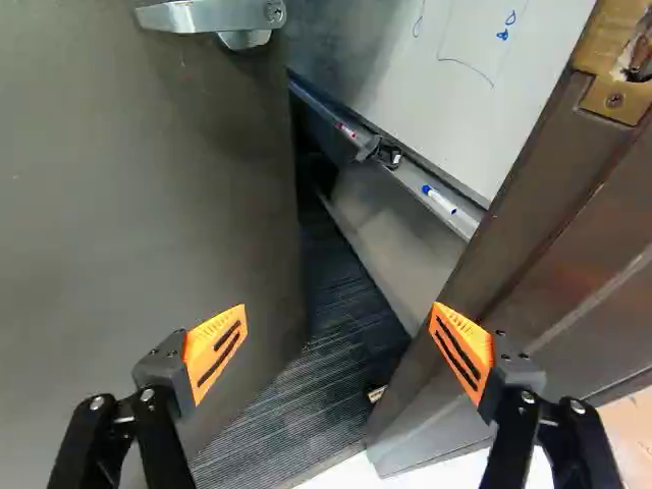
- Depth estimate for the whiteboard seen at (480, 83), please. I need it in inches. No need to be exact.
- 19 in
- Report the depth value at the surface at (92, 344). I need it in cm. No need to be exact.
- 35 cm
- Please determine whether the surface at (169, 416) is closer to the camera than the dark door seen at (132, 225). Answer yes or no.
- yes
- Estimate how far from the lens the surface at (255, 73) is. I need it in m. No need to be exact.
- 0.34 m
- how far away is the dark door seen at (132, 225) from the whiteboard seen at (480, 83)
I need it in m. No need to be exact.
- 0.66 m
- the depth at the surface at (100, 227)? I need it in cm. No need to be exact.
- 29 cm
